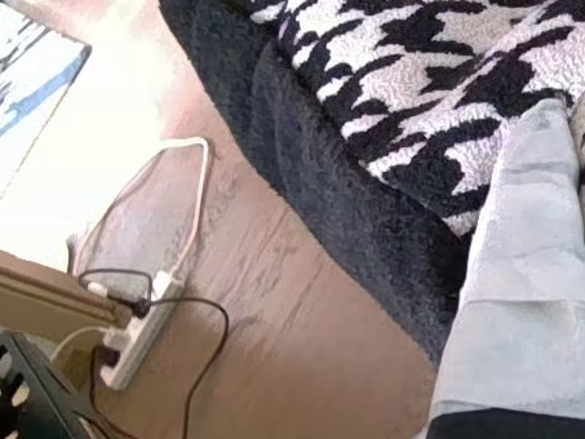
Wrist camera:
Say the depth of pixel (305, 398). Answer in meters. around 1.484 m
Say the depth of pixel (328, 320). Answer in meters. around 1.511 m
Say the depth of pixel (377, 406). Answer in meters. around 1.325 m
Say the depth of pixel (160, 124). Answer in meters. around 2.425 m
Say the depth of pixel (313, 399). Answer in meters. around 1.467 m
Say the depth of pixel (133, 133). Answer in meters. around 2.573 m
